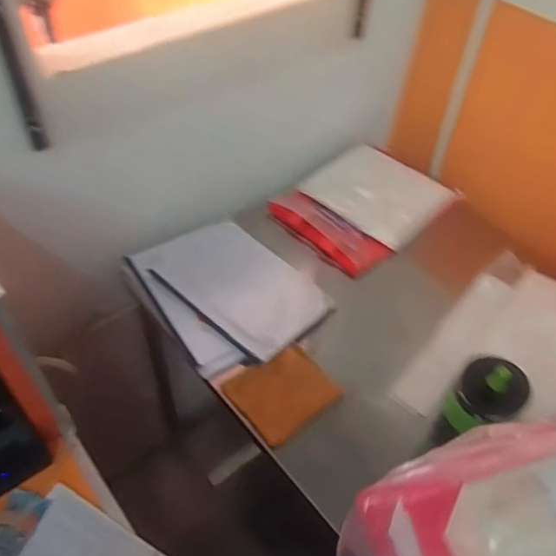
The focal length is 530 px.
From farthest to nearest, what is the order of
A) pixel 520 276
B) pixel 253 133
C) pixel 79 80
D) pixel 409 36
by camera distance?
pixel 409 36
pixel 253 133
pixel 520 276
pixel 79 80

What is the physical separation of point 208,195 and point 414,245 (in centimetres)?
43.7

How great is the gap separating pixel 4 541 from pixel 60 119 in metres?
0.61

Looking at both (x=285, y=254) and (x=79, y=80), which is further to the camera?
(x=285, y=254)

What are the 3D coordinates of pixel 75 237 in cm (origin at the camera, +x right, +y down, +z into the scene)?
(-36.9, -7.0, 97.2)

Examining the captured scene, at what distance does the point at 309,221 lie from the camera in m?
1.08

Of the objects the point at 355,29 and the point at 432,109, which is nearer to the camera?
the point at 355,29

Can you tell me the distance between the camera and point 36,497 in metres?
0.71

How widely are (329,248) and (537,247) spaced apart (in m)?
0.90

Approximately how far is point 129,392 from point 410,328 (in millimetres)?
805

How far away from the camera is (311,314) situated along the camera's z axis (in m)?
0.96

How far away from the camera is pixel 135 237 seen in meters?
1.07

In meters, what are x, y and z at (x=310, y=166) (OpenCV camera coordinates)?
(0.073, -0.249, 1.257)

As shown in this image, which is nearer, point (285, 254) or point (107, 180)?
point (107, 180)

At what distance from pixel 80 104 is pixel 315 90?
19.78 inches

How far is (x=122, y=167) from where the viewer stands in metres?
0.98

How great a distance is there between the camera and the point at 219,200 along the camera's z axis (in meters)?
1.17

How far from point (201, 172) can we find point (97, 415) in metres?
0.75

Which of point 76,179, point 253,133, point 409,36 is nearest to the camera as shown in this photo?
point 76,179

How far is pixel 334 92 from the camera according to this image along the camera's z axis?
118.2 centimetres

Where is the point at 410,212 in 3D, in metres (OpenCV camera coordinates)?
(0.276, -0.132, 1.144)

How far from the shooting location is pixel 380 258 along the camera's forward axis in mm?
1083

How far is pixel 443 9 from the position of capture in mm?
1189
